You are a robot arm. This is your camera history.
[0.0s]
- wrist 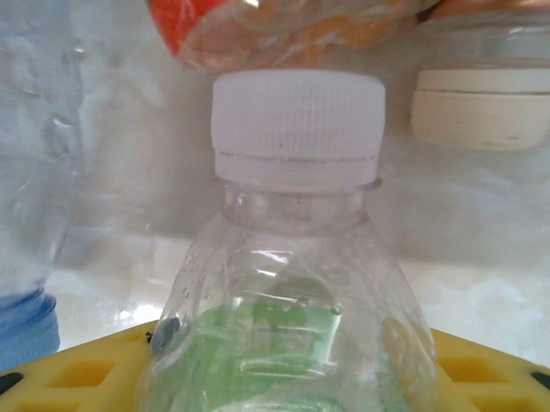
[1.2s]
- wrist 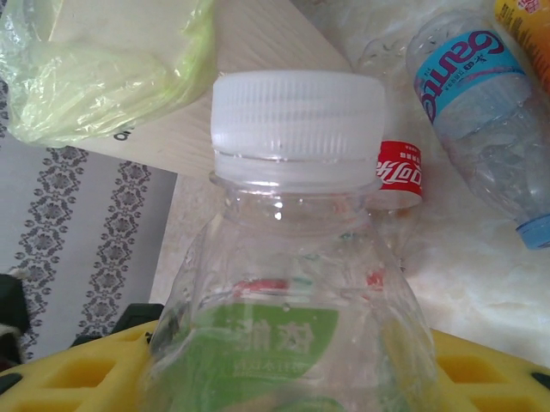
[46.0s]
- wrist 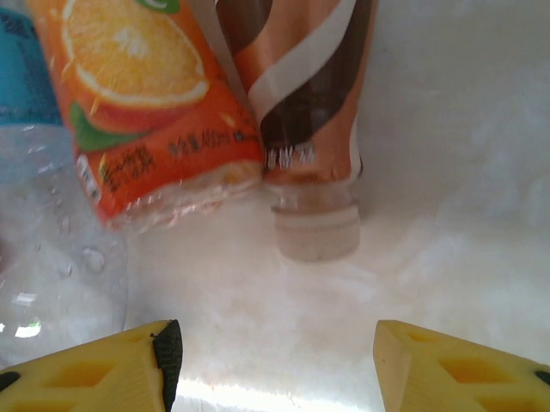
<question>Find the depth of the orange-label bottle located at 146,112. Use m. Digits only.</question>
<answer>0.096</answer>
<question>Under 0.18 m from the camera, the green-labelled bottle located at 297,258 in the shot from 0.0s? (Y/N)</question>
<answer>Y.</answer>
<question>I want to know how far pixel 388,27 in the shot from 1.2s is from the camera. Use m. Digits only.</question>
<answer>0.397</answer>
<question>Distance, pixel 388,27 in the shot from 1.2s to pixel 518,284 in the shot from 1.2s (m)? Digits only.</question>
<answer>0.313</answer>
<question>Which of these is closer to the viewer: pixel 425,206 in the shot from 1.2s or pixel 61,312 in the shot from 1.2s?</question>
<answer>pixel 425,206 in the shot from 1.2s</answer>
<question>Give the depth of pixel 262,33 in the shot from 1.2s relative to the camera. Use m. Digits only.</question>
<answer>0.294</answer>
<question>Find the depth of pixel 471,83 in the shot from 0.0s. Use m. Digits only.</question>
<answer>0.076</answer>
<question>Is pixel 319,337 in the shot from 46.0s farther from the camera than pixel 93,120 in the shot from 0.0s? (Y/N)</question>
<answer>Y.</answer>
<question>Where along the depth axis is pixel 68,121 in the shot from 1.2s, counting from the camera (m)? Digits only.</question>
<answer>0.254</answer>
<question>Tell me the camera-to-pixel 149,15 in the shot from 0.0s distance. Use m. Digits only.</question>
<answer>0.108</answer>
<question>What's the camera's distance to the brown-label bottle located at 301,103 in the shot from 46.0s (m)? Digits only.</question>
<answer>0.105</answer>
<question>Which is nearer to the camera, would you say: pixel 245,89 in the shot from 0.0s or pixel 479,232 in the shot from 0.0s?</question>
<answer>pixel 245,89 in the shot from 0.0s</answer>
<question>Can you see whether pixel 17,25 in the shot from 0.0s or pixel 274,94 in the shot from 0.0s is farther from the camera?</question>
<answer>pixel 17,25 in the shot from 0.0s</answer>
